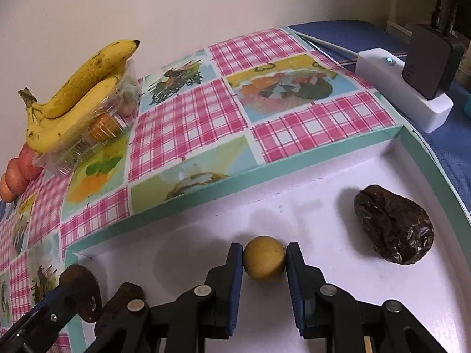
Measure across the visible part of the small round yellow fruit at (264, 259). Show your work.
Actual size ≈ 2.3 cm
Edge pixels: (264, 235), (264, 280)
Size in pixels = 280 - 235 = 45 px
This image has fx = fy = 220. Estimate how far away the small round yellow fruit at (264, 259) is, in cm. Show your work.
Depth = focal length · actual size / size in pixels = 220 · 2.3 / 45 = 11.2 cm
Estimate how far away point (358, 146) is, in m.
0.131
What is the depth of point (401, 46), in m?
0.242
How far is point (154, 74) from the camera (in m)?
0.286
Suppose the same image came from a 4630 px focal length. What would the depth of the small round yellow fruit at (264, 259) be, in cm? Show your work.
Depth = focal length · actual size / size in pixels = 4630 · 2.3 / 45 = 236.6 cm
